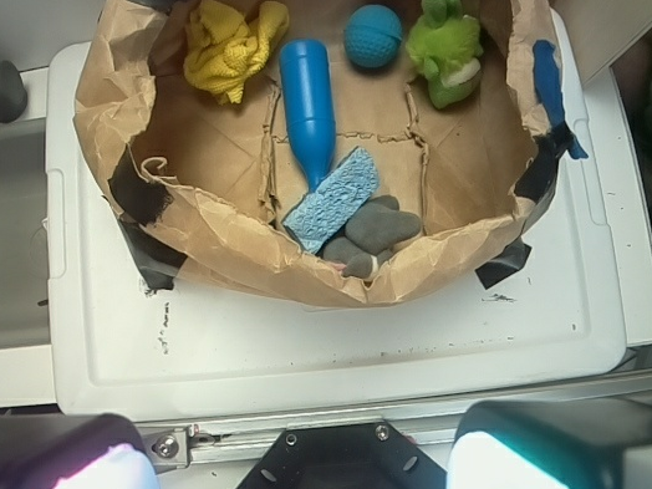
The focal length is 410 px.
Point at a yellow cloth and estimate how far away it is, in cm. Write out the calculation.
Position in the image: (234, 46)
Edges: (189, 16), (266, 63)
Size in pixels = √((266 − 189)² + (63 − 16)²) = 90 px
Real size ≈ 5.8 cm
Depth = focal length × real size ÷ size in pixels = 410 × 5.8 ÷ 90 = 26.4 cm
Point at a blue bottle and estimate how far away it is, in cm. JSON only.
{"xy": [309, 103], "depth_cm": 26.2}
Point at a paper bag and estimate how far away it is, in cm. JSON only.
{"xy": [205, 246], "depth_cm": 17.2}
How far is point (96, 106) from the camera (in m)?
0.203
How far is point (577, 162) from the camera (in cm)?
28.6
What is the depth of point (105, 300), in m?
0.292
